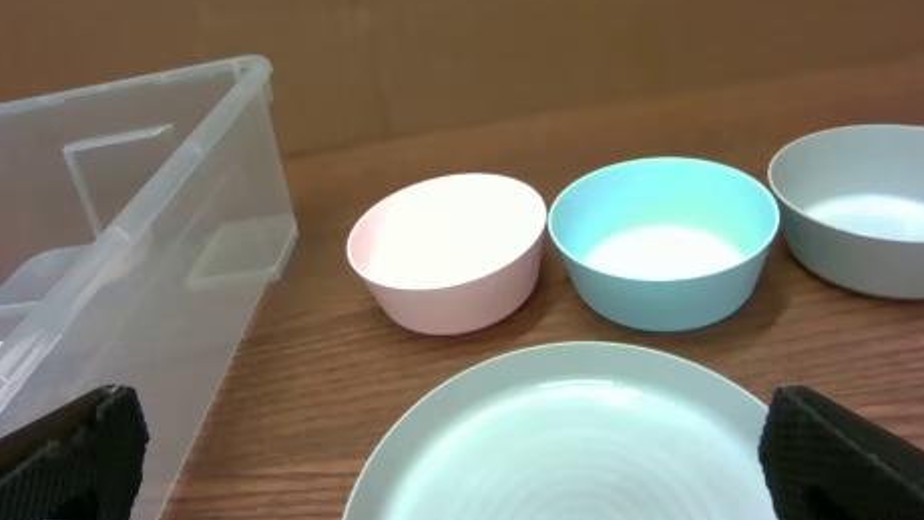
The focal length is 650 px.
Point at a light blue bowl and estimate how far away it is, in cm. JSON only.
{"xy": [665, 221], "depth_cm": 40.5}
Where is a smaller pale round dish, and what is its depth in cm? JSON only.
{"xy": [446, 239], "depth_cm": 44.0}
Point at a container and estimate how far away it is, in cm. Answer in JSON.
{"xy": [912, 201], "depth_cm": 39.1}
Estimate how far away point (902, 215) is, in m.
0.382
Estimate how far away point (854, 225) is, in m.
0.381
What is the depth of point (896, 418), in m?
0.269
